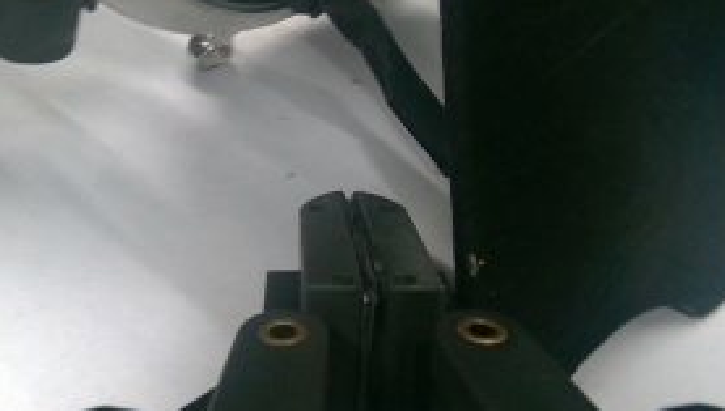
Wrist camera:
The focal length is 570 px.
Q: Depth of the stand at x=595, y=87 from the viewer? (in meters) Return JSON.
A: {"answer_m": 0.086}
Q: Camera distance of the spot at pixel x=372, y=333? (in meters) Return JSON.
A: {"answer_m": 0.076}
Q: Please tell me the depth of the spot at pixel x=451, y=383 as seen from the camera. (in meters) Return JSON.
A: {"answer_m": 0.065}
Q: how far away is the stand at x=595, y=87 from the spot at pixel x=22, y=213
(in meters) Return JSON.
A: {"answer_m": 0.123}
Q: The spot at pixel x=234, y=129 is how far from the camera? (in meters) Return JSON.
A: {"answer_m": 0.144}
Q: Judge whether the spot at pixel x=684, y=325 lies more than 0.09 m away from the camera. Return JSON.
A: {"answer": true}
Q: If I drew a straight line from the spot at pixel x=234, y=129 to the spot at pixel x=650, y=393, how long would it be? (in meters) Return JSON.
A: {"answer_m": 0.107}
Q: How far is it from the spot at pixel x=684, y=325 over to the spot at pixel x=451, y=383? (in meters) Return JSON.
A: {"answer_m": 0.074}
